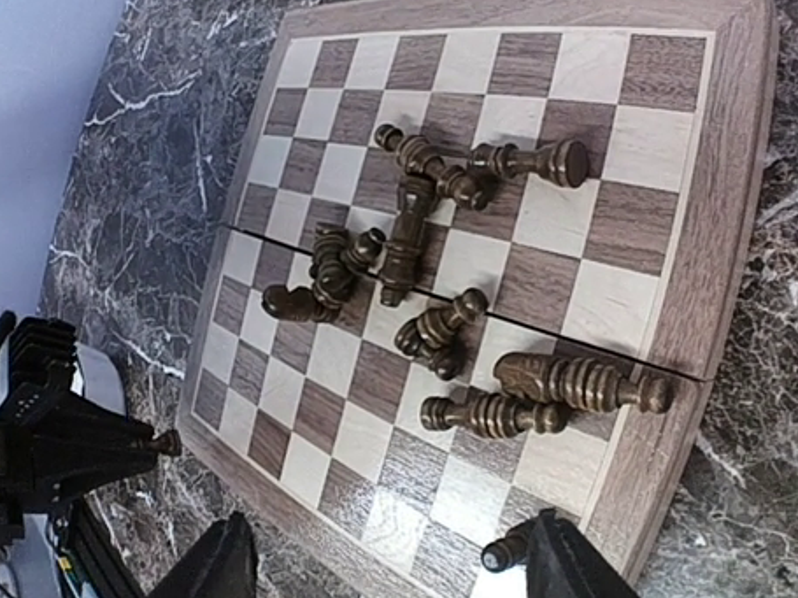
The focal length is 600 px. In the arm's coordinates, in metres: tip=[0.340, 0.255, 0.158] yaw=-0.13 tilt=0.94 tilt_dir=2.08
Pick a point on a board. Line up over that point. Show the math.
Board: at (618, 269)
Where the gripper would land: (619, 469)
Offset right in the image ~ 0.004 m
Offset up in the image ~ 0.069 m
Image right, in the arm's axes = (cos(yaw), sin(yaw)) = (cos(-0.13), sin(-0.13)) = (0.992, -0.130)
Image up, in the arm's axes = (-sin(yaw), cos(yaw)) = (0.130, 0.992)
Move = offset right * image right + offset up * image up = 0.004 * (0.992, -0.130) + 0.069 * (0.130, 0.992) = (0.013, 0.068) m
Target = tip + move = (0.340, 0.255) + (0.013, 0.068) = (0.353, 0.323) m
Length of the move = sqrt(0.013**2 + 0.068**2) = 0.069 m
Lined up to begin with (within 0.02 m)? 0.069 >= 0.02, so no
